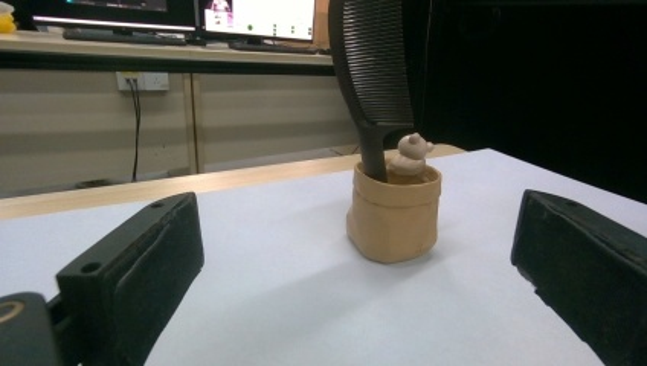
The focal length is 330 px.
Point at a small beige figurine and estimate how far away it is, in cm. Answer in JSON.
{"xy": [408, 163], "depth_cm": 30.4}
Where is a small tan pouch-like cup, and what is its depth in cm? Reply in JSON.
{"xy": [391, 217], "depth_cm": 27.0}
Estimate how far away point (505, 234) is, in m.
0.358
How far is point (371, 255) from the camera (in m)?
0.290
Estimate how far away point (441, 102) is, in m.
1.564
